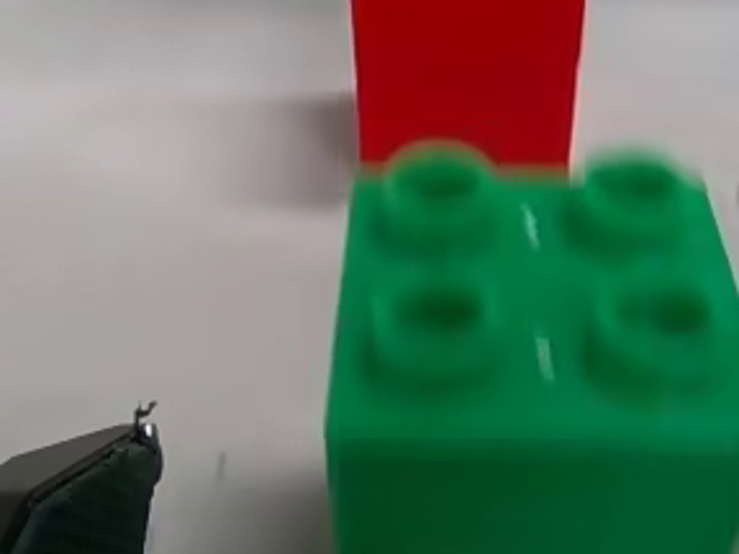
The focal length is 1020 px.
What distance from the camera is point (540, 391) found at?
7.2cm

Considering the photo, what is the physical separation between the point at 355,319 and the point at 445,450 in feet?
0.046

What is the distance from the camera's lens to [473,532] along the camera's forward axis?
7.4 cm

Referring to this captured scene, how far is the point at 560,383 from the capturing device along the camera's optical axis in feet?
0.238

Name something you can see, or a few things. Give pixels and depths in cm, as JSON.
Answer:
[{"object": "green cube", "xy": [545, 457], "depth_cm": 6.9}, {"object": "red cube", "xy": [468, 1], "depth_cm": 13.5}]

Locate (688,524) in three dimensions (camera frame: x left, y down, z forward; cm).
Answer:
(-2.3, 1.8, 7.2)

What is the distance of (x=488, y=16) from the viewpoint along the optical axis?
13.6 centimetres

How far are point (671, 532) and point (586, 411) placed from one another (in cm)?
1.2

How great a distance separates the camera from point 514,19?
0.136m

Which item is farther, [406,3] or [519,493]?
[406,3]

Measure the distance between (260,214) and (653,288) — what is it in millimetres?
82

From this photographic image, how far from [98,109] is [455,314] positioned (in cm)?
11.2

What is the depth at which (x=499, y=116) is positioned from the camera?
144 mm

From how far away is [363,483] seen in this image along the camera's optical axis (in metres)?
0.071

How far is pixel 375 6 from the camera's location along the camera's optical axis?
136 mm

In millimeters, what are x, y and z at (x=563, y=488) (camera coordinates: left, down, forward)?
(-14, 15, 71)

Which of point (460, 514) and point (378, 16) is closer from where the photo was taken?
point (460, 514)

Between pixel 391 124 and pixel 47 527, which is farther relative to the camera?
pixel 391 124
